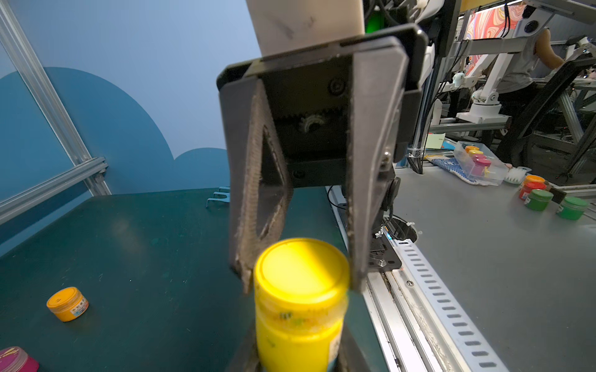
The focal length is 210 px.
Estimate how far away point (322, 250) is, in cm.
7.3
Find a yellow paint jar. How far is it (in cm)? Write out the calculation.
Position in the image: (67, 304)
Opposite edges: (58, 292), (77, 317)
Size in pixels = sqrt((77 - 58)**2 + (317 - 292)**2) = 31 px
True size ~ 4.3 cm
Depth = focal length * true size / size in pixels = 210 * 4.3 / 31 = 29.1 cm
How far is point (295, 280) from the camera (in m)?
0.062
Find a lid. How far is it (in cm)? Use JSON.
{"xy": [301, 269], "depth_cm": 6.5}
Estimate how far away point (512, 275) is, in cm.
33.7
